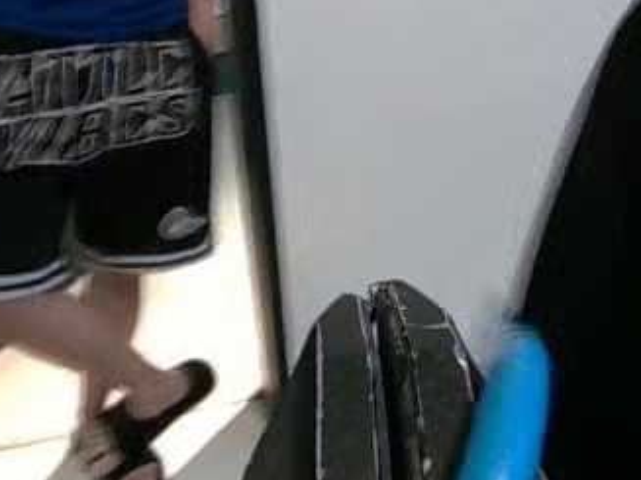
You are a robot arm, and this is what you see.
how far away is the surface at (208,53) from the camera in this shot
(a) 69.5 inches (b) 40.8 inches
b
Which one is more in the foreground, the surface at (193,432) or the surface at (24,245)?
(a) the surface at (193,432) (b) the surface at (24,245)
b
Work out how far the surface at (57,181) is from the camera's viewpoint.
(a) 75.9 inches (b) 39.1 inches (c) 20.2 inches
b
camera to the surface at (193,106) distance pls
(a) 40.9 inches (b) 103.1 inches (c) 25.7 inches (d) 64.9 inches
a
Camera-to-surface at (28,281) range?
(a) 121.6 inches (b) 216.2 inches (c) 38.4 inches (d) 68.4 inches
c
